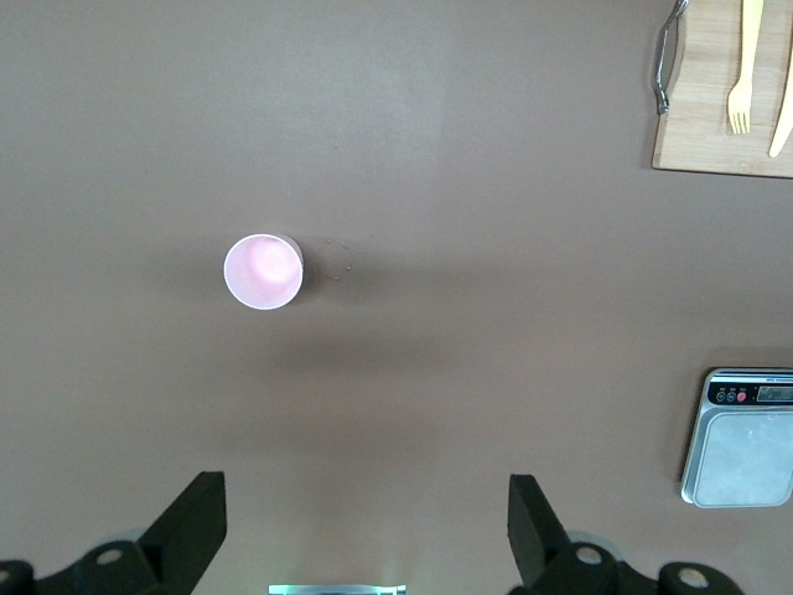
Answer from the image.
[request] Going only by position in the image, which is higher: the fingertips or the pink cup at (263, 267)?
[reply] the pink cup at (263, 267)
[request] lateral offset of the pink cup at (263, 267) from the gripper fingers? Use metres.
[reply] 0.147 to the left
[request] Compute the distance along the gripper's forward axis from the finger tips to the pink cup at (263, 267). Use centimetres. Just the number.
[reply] 39.0
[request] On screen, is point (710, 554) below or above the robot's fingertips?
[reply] below
